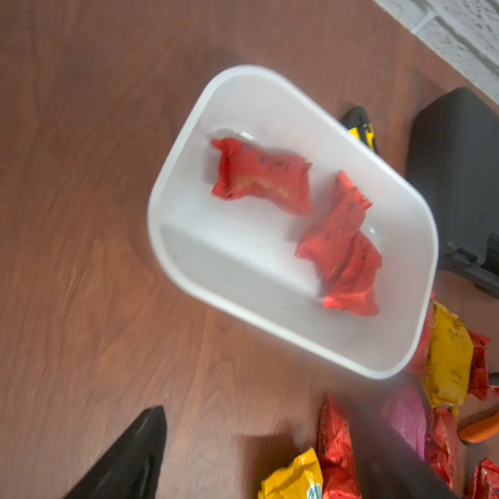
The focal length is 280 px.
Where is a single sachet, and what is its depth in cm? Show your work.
Location: (260, 173)
Edges: (219, 166), (310, 186)
Size in pixels = √((310 - 219)² + (186 - 166)²) = 93 px
Real size ≈ 7.8 cm
Depth = focal length · real size / size in pixels = 280 · 7.8 / 93 = 23.5 cm
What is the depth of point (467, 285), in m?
0.386
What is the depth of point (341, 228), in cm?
25.9
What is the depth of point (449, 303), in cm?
37.0
